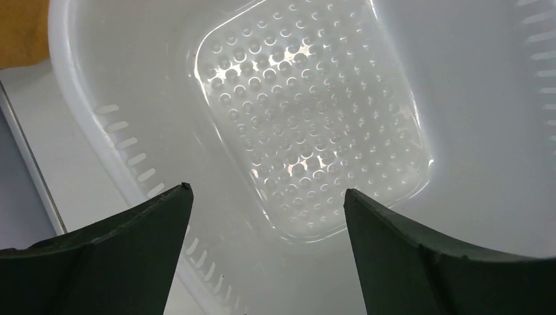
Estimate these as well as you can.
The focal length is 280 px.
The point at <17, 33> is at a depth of 25.7 cm.
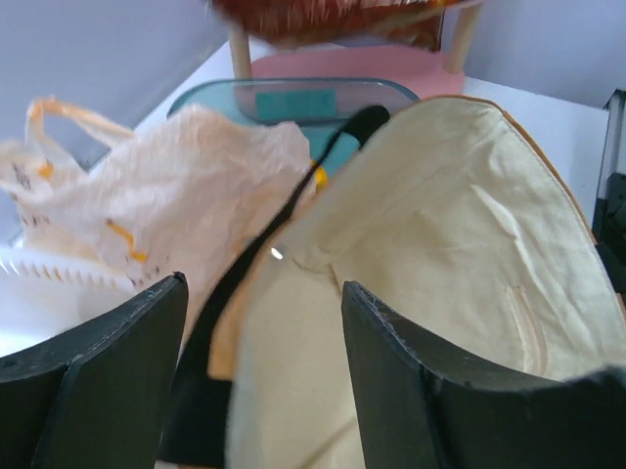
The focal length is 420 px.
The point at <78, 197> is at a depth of 24.4 cm.
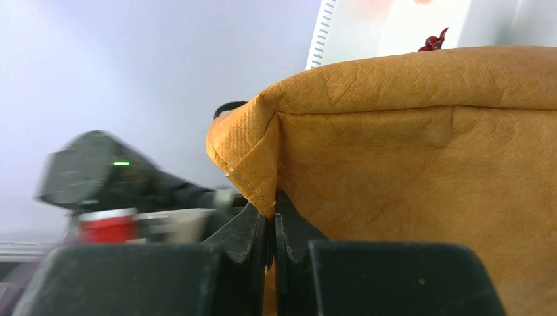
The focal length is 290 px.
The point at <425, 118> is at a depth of 14.2 cm.
